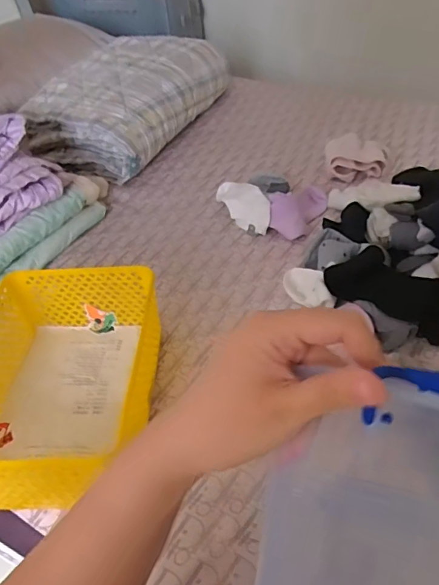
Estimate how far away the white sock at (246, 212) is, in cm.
83.4
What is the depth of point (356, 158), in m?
0.88
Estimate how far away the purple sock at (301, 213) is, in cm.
81.0
